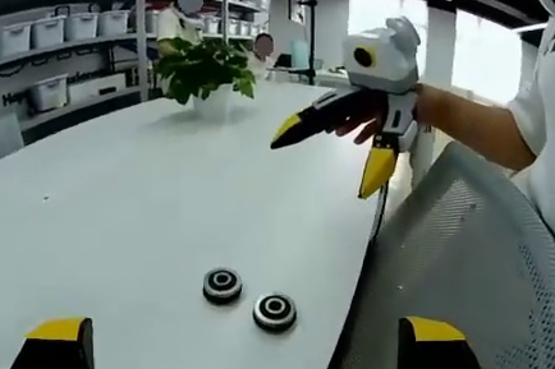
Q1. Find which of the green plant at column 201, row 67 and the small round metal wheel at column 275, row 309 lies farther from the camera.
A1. The green plant

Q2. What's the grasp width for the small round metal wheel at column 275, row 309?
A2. 4.2 cm

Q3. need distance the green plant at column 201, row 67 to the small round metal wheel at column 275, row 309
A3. 79.6 cm

